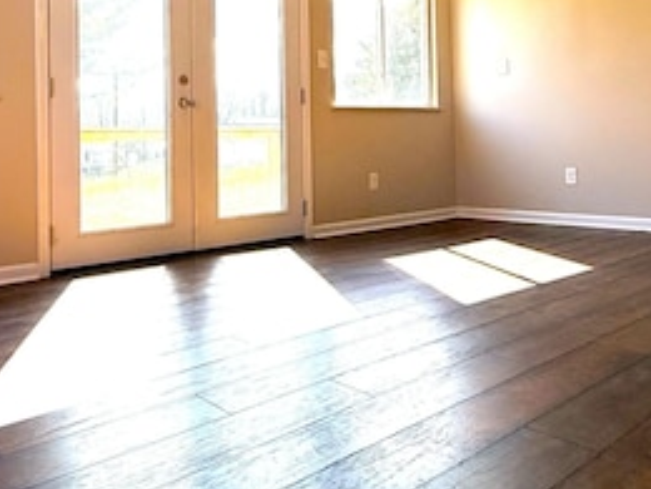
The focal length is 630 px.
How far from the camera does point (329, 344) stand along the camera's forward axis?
2136mm

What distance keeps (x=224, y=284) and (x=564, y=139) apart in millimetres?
2938

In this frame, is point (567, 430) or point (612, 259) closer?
point (567, 430)

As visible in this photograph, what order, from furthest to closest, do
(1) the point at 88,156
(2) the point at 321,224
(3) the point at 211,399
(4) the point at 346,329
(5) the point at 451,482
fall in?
(2) the point at 321,224 → (1) the point at 88,156 → (4) the point at 346,329 → (3) the point at 211,399 → (5) the point at 451,482

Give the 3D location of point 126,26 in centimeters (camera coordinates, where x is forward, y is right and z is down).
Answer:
(328, -110, -121)

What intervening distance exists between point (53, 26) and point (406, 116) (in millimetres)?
2731

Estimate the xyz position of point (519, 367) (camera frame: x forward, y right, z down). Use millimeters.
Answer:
(1922, 541, 318)

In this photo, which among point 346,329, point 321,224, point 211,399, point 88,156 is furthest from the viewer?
point 321,224

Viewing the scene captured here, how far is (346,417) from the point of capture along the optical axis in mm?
1615

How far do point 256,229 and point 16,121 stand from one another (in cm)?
158

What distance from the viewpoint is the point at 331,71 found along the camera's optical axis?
4302 millimetres

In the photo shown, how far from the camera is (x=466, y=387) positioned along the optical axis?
179cm

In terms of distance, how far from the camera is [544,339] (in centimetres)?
216

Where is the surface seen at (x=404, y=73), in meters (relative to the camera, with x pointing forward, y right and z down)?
(4.91, 0.62, -1.38)

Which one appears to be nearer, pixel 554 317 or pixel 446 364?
pixel 446 364

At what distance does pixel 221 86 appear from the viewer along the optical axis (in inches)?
146

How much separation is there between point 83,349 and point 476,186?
3784 mm

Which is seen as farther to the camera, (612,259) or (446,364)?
(612,259)

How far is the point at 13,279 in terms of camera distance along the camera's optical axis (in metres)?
3.08

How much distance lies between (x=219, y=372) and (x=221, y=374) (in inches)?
0.9

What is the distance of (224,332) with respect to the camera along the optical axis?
89.7 inches

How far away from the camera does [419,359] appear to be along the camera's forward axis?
199cm

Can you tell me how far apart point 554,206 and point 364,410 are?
11.8ft
